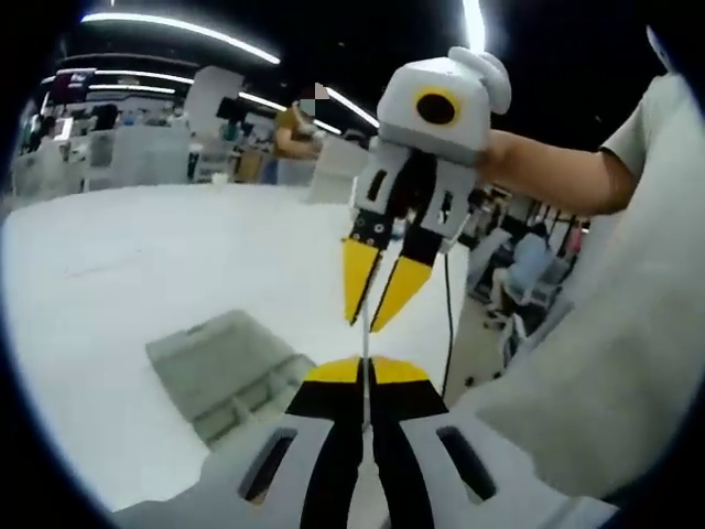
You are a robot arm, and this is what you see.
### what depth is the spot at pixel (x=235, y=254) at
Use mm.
484 millimeters

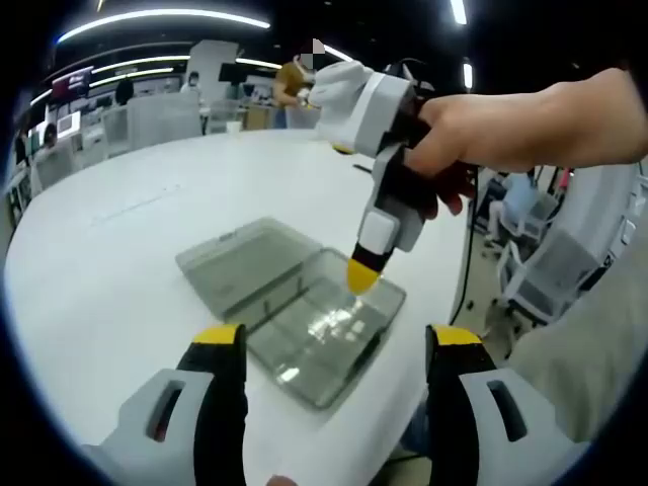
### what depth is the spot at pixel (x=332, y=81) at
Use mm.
123 millimeters

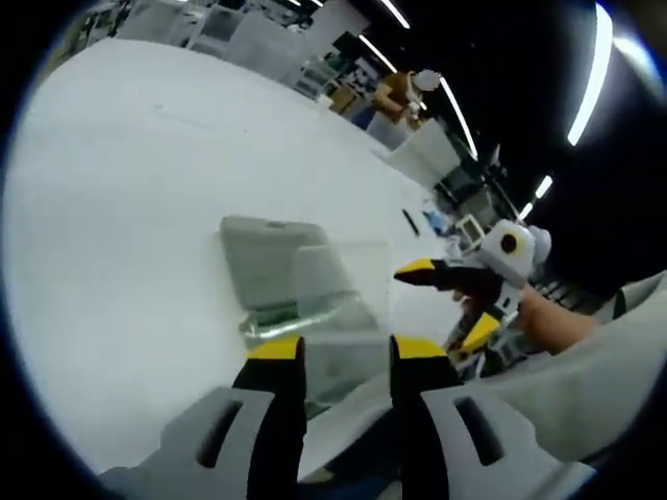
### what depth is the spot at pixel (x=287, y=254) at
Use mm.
303 millimeters

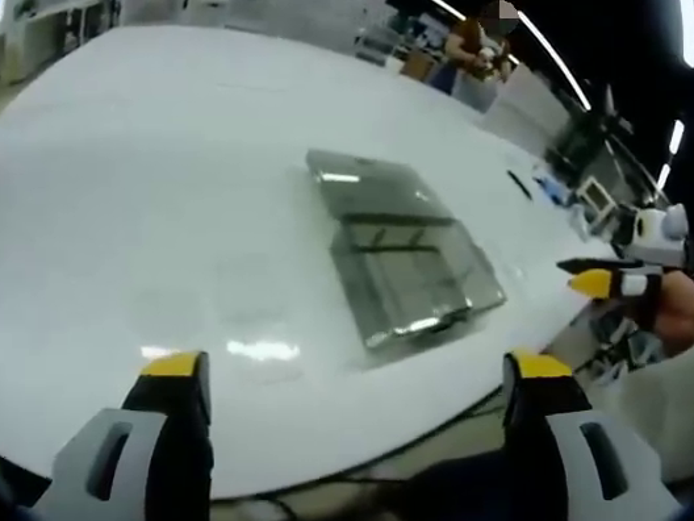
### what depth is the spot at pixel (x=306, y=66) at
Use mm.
642 millimeters

